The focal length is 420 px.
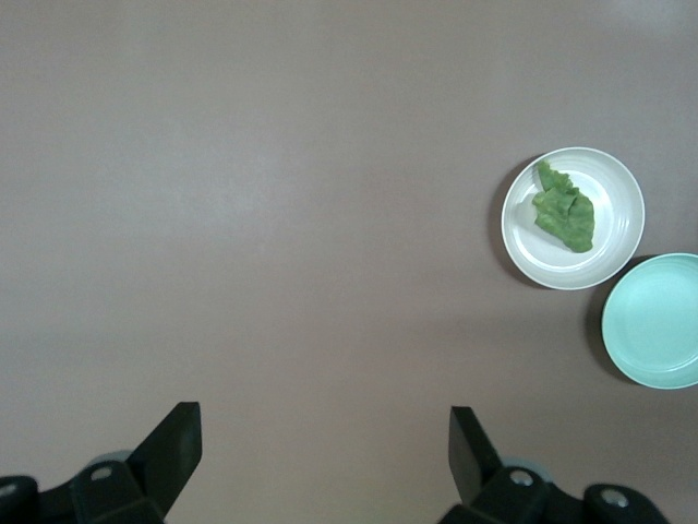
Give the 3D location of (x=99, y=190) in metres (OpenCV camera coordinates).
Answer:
(-0.374, -0.113, 0.621)

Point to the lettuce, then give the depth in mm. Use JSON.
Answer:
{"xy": [566, 210], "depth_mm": 581}

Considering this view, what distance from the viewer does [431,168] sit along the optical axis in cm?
60.6

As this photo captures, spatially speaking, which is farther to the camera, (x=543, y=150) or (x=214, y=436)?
(x=214, y=436)

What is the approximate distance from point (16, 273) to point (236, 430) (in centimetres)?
41.1

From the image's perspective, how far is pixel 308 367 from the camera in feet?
2.106

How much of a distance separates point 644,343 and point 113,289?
0.795 meters

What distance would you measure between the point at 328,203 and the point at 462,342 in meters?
0.286

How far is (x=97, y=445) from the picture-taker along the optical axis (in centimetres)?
66.4

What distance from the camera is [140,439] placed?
0.661m

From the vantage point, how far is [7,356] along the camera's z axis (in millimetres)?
652

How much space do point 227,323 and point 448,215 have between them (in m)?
0.366

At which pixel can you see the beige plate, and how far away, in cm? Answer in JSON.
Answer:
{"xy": [528, 240], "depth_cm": 60.3}

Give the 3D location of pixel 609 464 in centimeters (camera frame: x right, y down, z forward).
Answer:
(39.7, 30.6, 64.7)

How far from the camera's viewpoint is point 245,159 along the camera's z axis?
2.005ft

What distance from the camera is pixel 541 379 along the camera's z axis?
0.636m

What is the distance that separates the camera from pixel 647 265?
59.8 cm

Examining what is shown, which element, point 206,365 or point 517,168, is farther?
point 206,365
